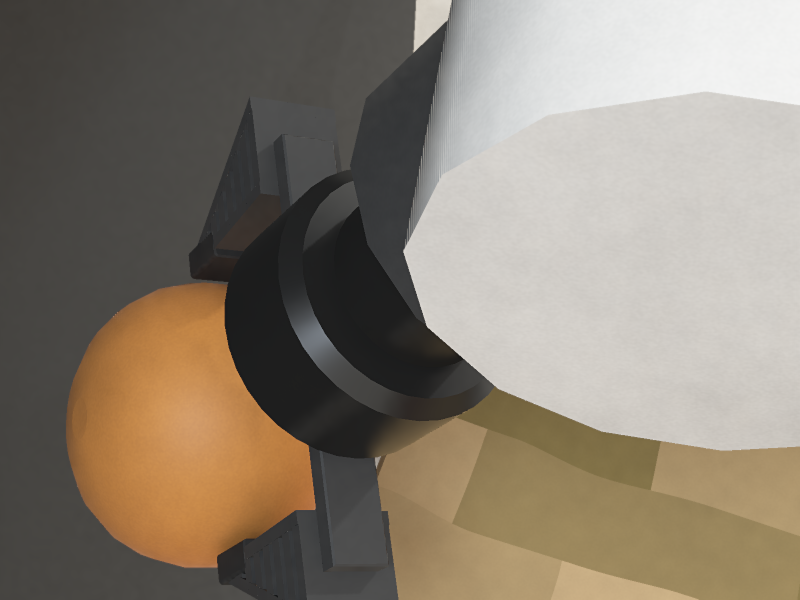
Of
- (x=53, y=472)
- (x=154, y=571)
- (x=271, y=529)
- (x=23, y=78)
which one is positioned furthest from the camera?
(x=154, y=571)

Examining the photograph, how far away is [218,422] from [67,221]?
18.5cm

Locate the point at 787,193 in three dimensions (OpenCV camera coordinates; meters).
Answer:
(0.056, -0.015, 0.232)

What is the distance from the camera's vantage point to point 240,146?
43.0 centimetres

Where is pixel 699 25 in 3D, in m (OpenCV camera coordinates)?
(0.041, -0.038, 0.224)

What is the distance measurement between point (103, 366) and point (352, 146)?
0.584 metres

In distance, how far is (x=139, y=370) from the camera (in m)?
0.419

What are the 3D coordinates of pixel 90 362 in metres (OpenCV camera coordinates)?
(-0.083, 0.017, 0.435)

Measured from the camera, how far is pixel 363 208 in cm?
31.9

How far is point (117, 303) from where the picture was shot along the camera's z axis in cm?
65.3

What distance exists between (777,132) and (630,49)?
0.077 ft

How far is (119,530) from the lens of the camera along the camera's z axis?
1.419 feet

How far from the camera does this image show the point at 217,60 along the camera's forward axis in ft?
2.252

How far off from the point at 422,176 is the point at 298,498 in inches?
7.30

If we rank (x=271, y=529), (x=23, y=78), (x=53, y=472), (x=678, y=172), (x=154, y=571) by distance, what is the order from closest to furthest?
(x=678, y=172)
(x=271, y=529)
(x=23, y=78)
(x=53, y=472)
(x=154, y=571)

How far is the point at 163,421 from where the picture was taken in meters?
0.414

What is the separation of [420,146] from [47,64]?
249 millimetres

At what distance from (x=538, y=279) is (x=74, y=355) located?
1.283ft

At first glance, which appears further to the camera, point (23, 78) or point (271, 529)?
point (23, 78)

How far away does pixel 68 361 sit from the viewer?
2.027ft

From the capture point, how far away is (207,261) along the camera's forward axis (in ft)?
1.468

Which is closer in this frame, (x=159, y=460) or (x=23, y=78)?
(x=159, y=460)

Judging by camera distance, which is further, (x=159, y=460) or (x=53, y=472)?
(x=53, y=472)
